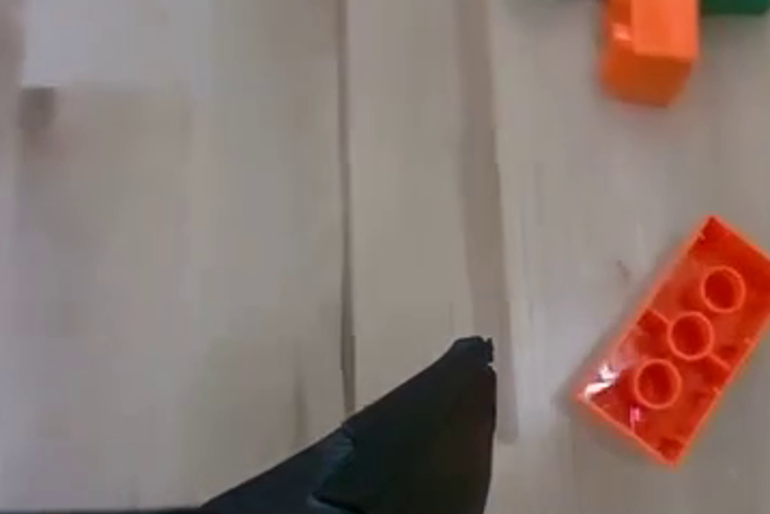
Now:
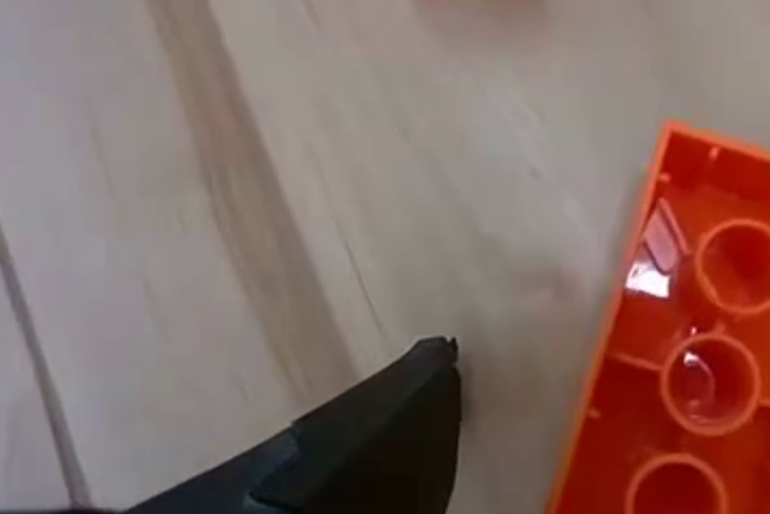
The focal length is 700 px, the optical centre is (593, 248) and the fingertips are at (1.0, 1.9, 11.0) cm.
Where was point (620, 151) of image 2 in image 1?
[674, 214]
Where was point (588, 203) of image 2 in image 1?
[648, 234]
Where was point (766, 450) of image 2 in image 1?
[702, 372]
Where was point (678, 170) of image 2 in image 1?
[708, 236]
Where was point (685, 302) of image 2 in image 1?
[689, 296]
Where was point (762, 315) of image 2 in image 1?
[723, 314]
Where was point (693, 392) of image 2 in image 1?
[680, 338]
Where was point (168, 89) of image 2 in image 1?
[457, 100]
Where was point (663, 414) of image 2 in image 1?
[665, 342]
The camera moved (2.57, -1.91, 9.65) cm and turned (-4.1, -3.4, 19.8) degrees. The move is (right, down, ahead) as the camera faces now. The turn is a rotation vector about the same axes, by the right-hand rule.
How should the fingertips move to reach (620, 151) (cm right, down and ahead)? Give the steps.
Match in image 1: (674, 214)
Lens distortion: small
Corrected for the turn = (674, 214) rotated by (4.1, 3.4, -19.8) degrees = (691, 131)
Parallax in x = 691 - 620 = 71 px
Pixels from centre = 691 - 593 = 98 px
Depth = (focal length * move right - pixels from centre * move ahead) / parallax = (700 * 2.57 - 98 * 9.65) / 71 = (1799 - 945.7) / 71 = 853.3 / 71 = 12.0 cm
Right of the camera = (x - centre x) * depth / focal length = (620 - 593) * 12.0 / 700 = 0.5 cm
Down from the camera = (y - centre y) * depth / focal length = (151 - 248) * 12.0 / 700 = -1.7 cm
Offset = (right, down, depth) - fingertips = (0.5, -1.7, 12.0) - (1.0, 1.9, 11.0) = (-0.5, -3.6, 1.0) cm
Between the fingers? no
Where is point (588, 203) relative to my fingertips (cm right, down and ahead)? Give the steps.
Match in image 1: (648, 234)
Lens distortion: small
Corrected for the turn = (648, 234) rotated by (4.1, 3.4, -19.8) degrees = (673, 159)
Parallax in x = 673 - 588 = 85 px
Pixels from centre = 673 - 593 = 80 px
Depth = (focal length * move right - pixels from centre * move ahead) / parallax = (700 * 2.57 - 80 * 9.65) / 85 = (1799 - 772) / 85 = 1027 / 85 = 12.1 cm
Right of the camera = (x - centre x) * depth / focal length = (588 - 593) * 12.1 / 700 = -0.1 cm
Down from the camera = (y - centre y) * depth / focal length = (203 - 248) * 12.1 / 700 = -0.8 cm
Offset = (right, down, depth) - fingertips = (-0.1, -0.8, 12.1) - (1.0, 1.9, 11.0) = (-1.1, -2.7, 1.1) cm
Between the fingers? no
